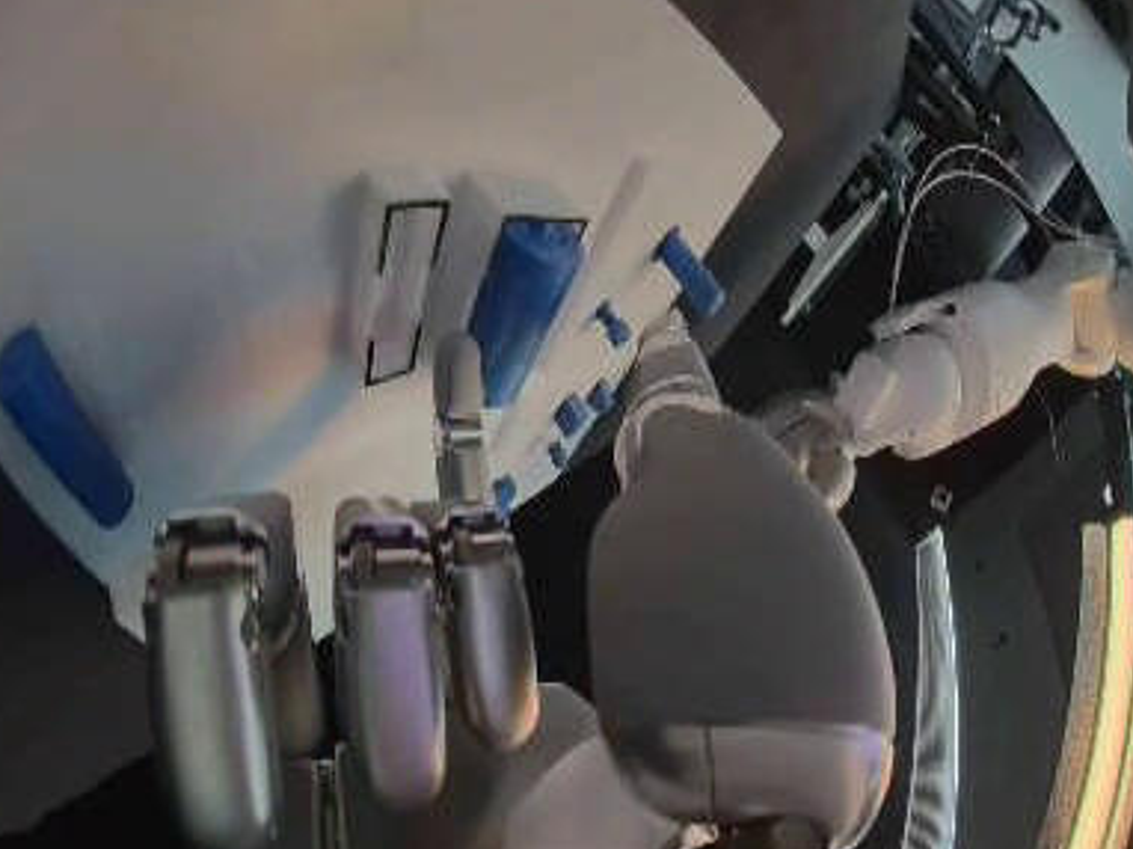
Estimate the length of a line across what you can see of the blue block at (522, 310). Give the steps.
Actual span ≈ 2.7 cm
Endpoints: (477, 293), (552, 321)
Span in the image = √((552 - 477)² + (321 - 293)²) = 80 px
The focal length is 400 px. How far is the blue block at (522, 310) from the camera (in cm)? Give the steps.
Depth = focal length · actual span / span in the image = 400 · 2.7 / 80 = 13.5 cm
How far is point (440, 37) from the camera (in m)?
0.075
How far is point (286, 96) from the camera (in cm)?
6.2
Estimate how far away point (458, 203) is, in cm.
10.4
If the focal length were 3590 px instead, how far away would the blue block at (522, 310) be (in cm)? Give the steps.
Depth = focal length · actual span / span in the image = 3590 · 2.7 / 80 = 121.2 cm
